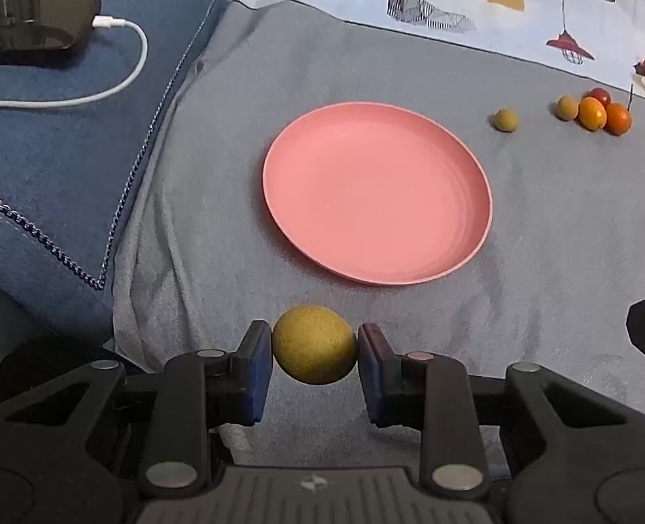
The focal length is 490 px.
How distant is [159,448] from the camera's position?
69 millimetres

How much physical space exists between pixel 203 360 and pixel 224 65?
0.445 m

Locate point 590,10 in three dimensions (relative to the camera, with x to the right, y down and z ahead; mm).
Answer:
(431, -389, 612)

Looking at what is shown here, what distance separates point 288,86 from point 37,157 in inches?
11.64

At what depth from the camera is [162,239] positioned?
0.363 metres

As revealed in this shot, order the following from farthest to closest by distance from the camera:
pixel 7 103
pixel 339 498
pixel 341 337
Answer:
pixel 7 103
pixel 341 337
pixel 339 498

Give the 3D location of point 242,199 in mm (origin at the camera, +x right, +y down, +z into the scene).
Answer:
(-67, -52, 402)

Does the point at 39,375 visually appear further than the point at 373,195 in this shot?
No

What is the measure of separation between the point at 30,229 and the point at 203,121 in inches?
8.90

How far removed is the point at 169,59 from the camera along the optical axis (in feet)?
1.345

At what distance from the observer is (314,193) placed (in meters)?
0.414

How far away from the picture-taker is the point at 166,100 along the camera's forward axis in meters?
0.423

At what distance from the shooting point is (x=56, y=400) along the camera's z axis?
82 millimetres

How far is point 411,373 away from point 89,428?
67 millimetres

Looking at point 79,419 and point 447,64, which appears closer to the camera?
point 79,419

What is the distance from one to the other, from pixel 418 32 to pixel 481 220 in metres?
0.312

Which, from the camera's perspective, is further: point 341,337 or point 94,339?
point 94,339

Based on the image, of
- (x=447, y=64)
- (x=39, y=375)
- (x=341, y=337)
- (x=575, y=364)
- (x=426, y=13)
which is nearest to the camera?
(x=341, y=337)

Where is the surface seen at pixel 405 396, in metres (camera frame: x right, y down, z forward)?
(0.017, 0.029, 0.100)

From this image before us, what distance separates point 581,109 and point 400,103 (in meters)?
0.228

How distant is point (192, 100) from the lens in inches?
17.23

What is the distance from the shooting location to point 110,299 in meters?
0.321

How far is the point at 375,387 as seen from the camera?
10.6 centimetres
